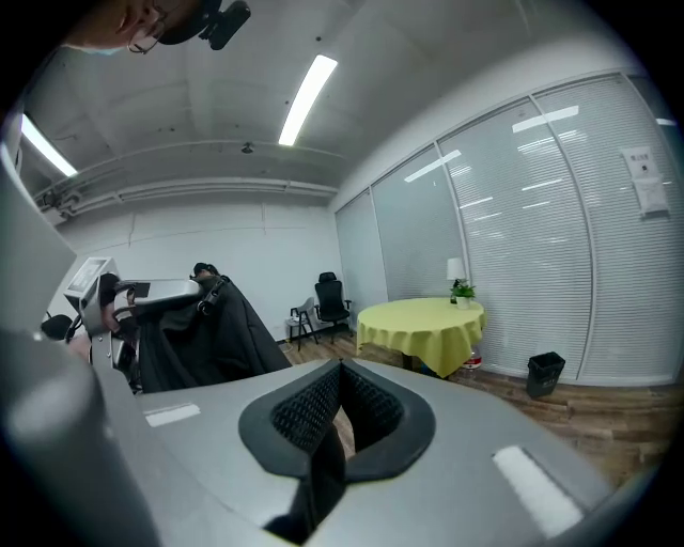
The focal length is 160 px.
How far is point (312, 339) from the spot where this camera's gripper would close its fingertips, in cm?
314.8

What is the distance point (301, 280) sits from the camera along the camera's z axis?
3163mm

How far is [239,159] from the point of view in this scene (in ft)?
7.35

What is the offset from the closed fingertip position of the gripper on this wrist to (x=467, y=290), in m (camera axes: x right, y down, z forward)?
(0.950, 0.059, 0.931)

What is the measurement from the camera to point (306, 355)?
232.4cm

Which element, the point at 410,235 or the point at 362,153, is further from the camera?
the point at 362,153

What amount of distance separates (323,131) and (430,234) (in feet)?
8.43

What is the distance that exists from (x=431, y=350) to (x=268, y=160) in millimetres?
3617

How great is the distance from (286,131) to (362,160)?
4.416 feet

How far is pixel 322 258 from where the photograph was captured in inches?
132.47

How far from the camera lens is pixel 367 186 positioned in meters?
2.40

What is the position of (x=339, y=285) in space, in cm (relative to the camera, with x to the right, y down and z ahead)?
(-6.3, 22.2, 333.2)

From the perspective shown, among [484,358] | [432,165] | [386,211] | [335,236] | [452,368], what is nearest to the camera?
[452,368]

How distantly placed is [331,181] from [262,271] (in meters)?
2.42

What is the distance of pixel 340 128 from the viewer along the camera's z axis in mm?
2300

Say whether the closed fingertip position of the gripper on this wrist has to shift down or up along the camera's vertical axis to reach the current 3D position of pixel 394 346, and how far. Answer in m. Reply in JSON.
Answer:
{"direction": "down", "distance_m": 0.383}

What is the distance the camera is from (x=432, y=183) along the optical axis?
61.10 inches

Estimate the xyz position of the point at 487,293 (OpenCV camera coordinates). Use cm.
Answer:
(137.9, 17.2, 122.2)

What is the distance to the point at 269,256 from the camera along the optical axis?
291.2 centimetres

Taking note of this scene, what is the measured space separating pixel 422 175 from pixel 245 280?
3.19 metres

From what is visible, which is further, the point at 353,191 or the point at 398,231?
the point at 353,191

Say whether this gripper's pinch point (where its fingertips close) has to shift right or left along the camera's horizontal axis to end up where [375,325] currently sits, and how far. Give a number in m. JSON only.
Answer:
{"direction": "right", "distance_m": 0.240}

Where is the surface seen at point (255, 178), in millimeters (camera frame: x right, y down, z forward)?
(-1433, -1599, 2260)

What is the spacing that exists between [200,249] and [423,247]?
3.56m

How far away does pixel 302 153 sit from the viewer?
2524mm

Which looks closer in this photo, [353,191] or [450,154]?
[450,154]

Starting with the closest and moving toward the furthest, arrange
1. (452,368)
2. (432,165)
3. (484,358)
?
(452,368) < (484,358) < (432,165)
